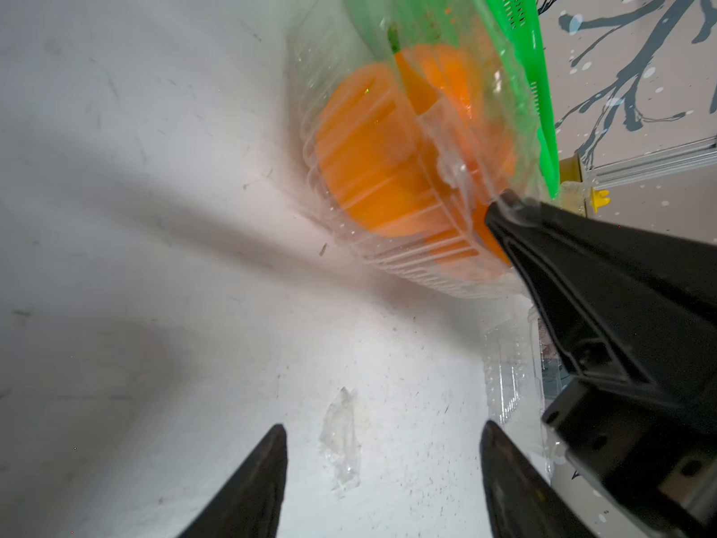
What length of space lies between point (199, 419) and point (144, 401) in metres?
0.020

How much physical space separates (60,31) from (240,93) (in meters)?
0.058

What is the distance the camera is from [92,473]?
94mm

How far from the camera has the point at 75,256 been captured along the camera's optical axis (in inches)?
3.73

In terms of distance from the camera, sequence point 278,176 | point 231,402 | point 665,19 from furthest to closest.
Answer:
point 665,19 > point 278,176 > point 231,402

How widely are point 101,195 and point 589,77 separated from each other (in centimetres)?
73.9

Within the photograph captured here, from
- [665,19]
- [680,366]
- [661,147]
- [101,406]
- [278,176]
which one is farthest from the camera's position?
[661,147]

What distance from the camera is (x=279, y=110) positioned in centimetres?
15.7

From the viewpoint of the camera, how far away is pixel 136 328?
105mm

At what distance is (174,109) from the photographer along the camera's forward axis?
0.387ft

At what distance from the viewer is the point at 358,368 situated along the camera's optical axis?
0.608 ft

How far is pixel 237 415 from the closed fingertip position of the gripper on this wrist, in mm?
64

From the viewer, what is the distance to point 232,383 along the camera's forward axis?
12.6cm

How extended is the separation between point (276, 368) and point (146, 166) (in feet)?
0.295

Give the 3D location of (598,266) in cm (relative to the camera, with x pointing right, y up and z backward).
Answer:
(8.0, 0.1, -9.4)

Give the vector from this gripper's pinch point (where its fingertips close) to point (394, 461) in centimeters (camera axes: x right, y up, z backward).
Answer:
(1.7, -7.2, -10.7)

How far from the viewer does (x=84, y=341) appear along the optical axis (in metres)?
0.095

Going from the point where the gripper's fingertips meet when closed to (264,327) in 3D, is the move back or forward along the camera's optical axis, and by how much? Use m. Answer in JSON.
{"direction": "forward", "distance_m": 0.044}

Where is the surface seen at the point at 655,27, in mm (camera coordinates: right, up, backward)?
(477, 362, -438)

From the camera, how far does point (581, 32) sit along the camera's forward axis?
464mm

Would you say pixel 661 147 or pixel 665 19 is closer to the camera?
pixel 665 19

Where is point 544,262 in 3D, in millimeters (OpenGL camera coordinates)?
(70, 3, -107)

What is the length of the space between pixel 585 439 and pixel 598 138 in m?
0.784

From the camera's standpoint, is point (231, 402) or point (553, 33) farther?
point (553, 33)

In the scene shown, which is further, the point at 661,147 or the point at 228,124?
the point at 661,147

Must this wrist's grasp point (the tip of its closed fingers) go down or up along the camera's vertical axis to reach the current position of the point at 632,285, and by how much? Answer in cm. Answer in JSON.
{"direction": "up", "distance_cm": 4.4}
